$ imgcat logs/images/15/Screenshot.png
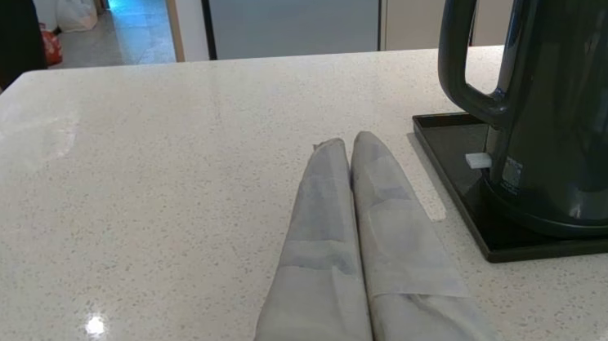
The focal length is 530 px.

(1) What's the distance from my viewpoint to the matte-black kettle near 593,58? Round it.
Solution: 37 cm
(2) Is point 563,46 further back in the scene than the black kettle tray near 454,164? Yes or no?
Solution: no
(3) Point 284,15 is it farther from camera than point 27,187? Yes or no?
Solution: yes
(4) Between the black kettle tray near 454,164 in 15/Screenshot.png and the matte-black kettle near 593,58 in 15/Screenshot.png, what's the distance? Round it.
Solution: 21 cm
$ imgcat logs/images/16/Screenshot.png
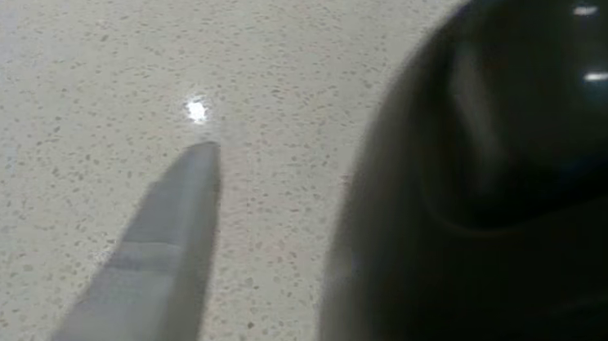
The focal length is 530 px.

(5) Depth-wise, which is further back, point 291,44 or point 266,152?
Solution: point 291,44
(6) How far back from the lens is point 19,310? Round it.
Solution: 27 cm
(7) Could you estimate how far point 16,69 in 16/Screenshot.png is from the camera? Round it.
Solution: 37 cm
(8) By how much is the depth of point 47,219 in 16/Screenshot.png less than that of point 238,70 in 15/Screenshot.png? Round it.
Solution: 53 cm
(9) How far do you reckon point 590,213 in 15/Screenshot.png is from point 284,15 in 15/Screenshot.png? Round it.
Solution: 182 cm
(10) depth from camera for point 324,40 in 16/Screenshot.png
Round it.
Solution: 37 cm
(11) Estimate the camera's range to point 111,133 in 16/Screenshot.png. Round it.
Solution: 33 cm
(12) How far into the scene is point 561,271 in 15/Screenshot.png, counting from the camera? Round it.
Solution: 43 cm
